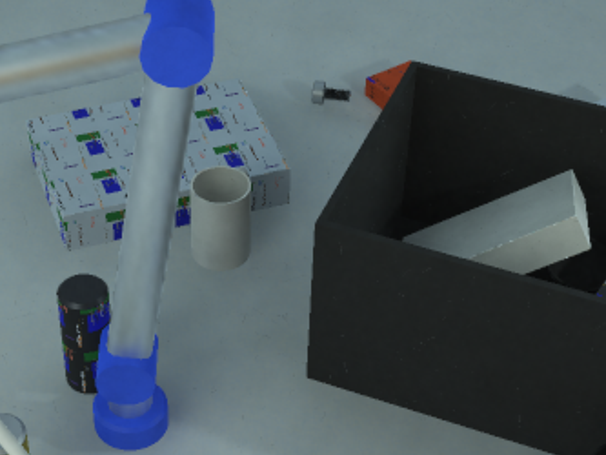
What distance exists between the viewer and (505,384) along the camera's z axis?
1.500m

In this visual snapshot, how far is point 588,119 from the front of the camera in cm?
162.6

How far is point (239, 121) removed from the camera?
1854mm

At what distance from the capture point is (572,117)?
1.633 m

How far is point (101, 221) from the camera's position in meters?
1.733

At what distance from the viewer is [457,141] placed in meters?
1.708

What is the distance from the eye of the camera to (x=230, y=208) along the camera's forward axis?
1.669 m

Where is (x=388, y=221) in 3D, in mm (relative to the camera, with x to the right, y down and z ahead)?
(99, -7, 1747)

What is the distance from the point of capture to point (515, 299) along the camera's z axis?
56.08 inches

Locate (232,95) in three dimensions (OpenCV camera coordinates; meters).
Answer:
(-0.090, -0.167, 1.894)

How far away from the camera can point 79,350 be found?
5.004 ft
